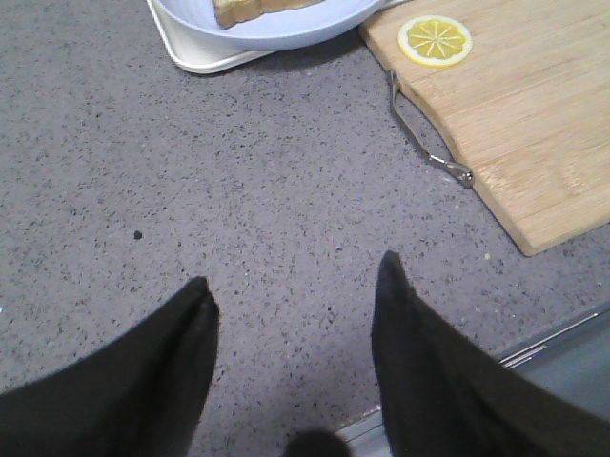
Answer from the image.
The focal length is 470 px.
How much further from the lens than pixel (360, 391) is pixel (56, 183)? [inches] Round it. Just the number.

3

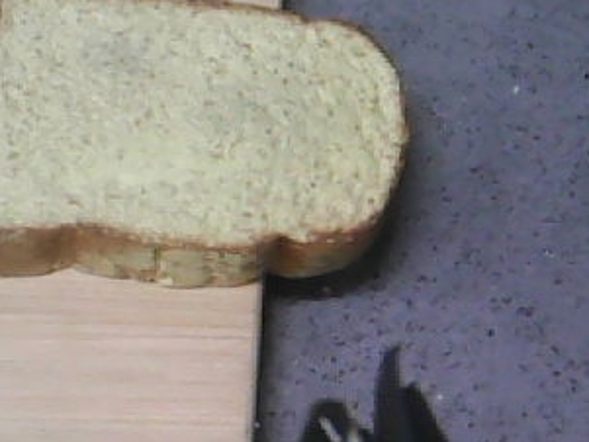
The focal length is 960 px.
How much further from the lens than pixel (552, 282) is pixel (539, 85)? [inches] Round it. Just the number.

2

